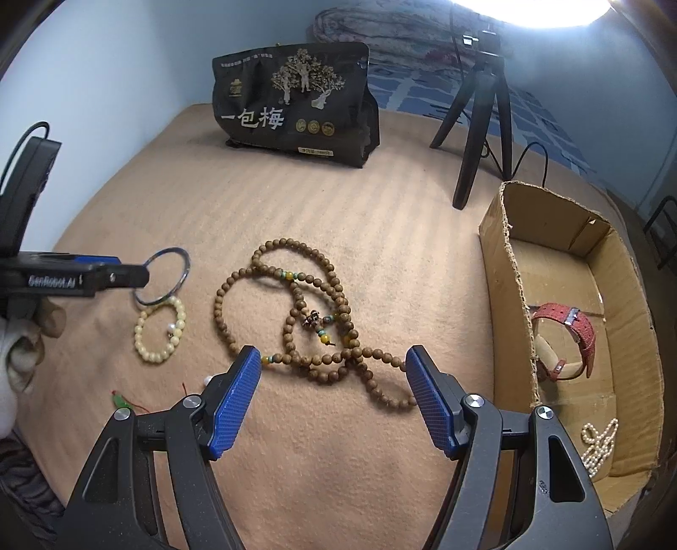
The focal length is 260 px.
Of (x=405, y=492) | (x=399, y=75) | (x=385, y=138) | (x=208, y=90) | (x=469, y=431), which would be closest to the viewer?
(x=469, y=431)

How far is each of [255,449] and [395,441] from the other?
88 millimetres

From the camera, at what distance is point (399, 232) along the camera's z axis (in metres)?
0.226

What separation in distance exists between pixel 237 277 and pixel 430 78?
0.869 m

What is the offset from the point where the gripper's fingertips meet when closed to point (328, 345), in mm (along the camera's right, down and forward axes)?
(-4, 7, 43)

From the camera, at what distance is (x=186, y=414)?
62 millimetres

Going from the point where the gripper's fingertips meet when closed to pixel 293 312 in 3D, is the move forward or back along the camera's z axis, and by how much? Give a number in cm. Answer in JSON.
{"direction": "forward", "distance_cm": 5.3}

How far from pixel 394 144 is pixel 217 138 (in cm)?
29.0

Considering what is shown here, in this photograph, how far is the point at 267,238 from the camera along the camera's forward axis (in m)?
0.229

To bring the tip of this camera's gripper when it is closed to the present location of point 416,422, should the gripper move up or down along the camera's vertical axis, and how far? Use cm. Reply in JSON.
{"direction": "down", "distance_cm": 5.2}

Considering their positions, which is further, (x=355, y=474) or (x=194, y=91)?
(x=194, y=91)

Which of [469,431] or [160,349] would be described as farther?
[160,349]

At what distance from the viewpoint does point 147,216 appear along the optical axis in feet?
0.874

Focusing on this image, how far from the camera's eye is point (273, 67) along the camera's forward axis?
22.7cm

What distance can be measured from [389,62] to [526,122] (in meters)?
0.553

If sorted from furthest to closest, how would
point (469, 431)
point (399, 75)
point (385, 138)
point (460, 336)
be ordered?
point (399, 75), point (385, 138), point (460, 336), point (469, 431)

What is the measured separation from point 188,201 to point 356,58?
9.88 inches

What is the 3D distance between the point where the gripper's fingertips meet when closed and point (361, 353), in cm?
3.1

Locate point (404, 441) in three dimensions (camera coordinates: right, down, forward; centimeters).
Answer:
(4.4, 9.9, 13.5)

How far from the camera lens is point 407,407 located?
5.77 inches

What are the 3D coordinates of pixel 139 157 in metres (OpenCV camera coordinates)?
(-0.394, -0.252, 0.377)

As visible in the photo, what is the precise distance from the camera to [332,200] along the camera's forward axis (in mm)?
253

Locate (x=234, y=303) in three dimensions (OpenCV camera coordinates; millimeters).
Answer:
(-77, 17, 194)

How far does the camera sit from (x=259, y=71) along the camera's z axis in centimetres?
23.7

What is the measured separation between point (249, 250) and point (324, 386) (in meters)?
0.134

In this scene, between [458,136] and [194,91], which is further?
[194,91]

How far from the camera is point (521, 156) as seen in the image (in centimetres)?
31.5
